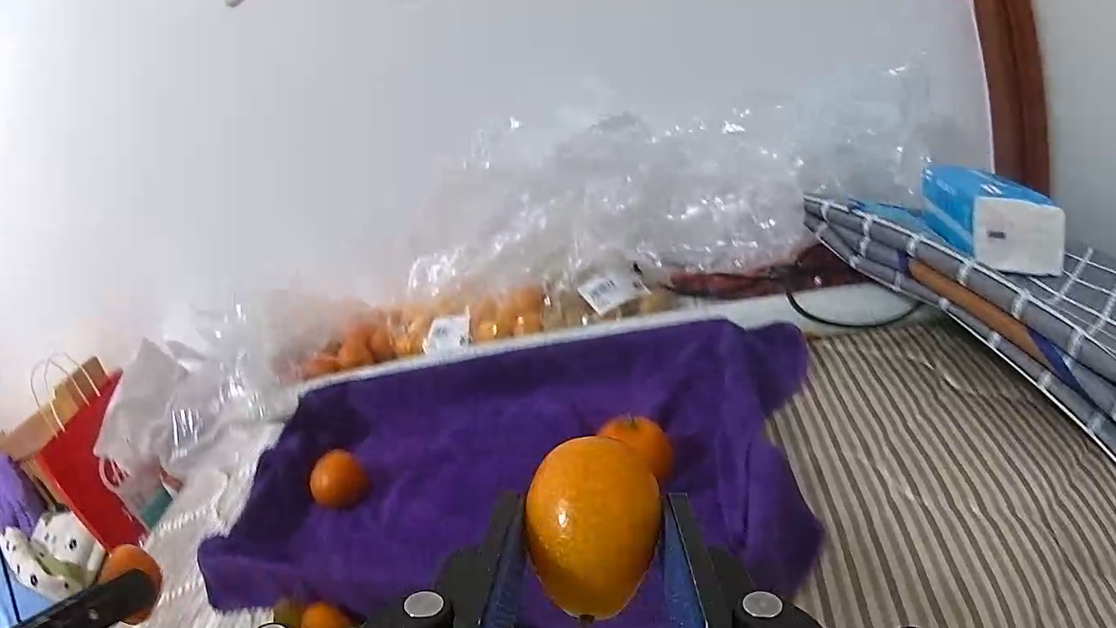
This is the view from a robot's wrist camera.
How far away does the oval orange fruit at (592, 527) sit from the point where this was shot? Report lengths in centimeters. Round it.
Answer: 10 cm
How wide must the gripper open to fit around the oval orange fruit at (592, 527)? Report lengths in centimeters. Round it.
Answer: 3 cm
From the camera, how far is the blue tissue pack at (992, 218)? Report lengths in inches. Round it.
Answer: 11 in
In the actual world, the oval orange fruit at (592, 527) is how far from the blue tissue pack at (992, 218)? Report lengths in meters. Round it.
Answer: 0.37 m
